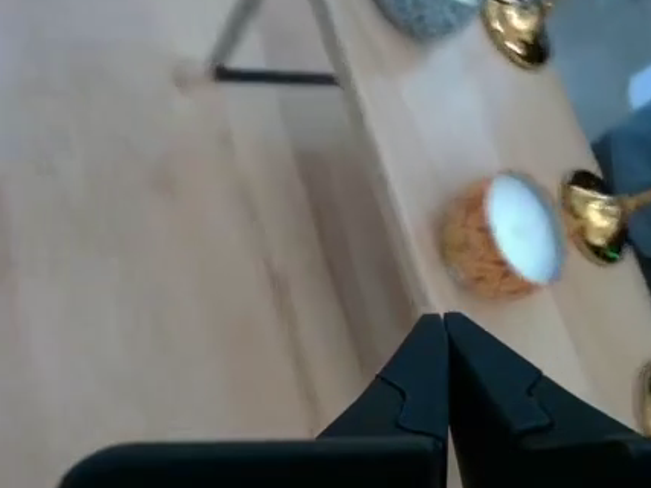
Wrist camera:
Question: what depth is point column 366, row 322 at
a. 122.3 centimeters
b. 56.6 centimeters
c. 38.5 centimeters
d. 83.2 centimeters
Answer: c

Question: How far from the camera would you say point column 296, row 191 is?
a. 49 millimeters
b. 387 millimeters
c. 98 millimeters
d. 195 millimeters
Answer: b

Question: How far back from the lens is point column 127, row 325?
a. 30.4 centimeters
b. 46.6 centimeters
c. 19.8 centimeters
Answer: a

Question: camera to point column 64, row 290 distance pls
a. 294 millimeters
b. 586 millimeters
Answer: a

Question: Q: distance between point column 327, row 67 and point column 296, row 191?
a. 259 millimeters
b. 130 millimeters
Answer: b

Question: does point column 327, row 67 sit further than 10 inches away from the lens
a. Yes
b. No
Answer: a

